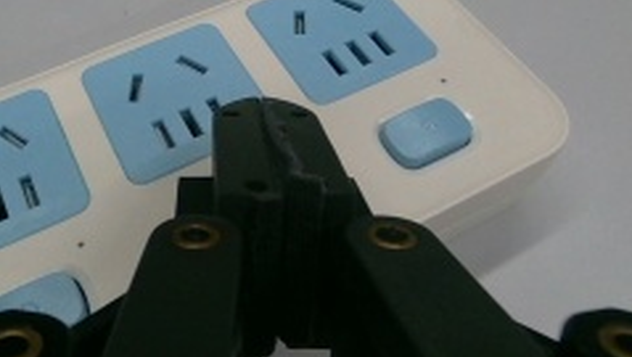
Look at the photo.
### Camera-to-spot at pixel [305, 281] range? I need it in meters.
0.082 m

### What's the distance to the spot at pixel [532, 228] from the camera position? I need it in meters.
0.148 m

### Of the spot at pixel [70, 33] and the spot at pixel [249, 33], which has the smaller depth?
the spot at pixel [249, 33]

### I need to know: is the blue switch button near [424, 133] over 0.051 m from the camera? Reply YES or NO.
YES

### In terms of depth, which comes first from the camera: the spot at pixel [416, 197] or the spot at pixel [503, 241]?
the spot at pixel [416, 197]

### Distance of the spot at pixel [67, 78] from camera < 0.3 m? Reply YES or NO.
YES

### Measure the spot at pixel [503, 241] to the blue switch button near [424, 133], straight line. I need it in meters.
0.041 m

